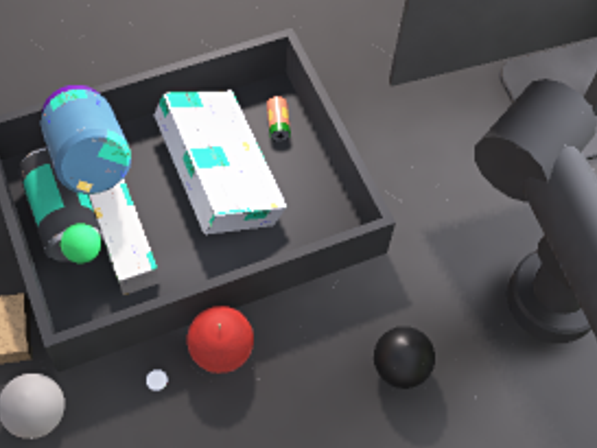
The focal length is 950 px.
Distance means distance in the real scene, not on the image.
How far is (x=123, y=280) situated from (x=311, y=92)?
1.075ft

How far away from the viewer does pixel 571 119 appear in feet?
2.921

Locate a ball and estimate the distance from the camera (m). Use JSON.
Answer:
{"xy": [403, 357], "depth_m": 0.992}

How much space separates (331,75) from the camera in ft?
4.088

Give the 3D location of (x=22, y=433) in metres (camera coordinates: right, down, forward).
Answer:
(-0.279, 0.213, 0.957)

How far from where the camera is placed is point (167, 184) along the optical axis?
3.776 ft

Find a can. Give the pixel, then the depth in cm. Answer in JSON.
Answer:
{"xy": [53, 202], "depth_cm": 105.7}

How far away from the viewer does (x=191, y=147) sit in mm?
1095

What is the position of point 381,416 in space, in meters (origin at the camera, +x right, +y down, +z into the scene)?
(0.090, 0.208, 1.026)

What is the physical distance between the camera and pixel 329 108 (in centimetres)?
112.8

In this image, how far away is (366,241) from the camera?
1068mm

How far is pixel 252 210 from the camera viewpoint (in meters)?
1.077

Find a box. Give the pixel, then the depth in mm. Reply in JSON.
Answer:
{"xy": [125, 239], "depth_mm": 1068}

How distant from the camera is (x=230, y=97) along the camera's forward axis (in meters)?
1.171
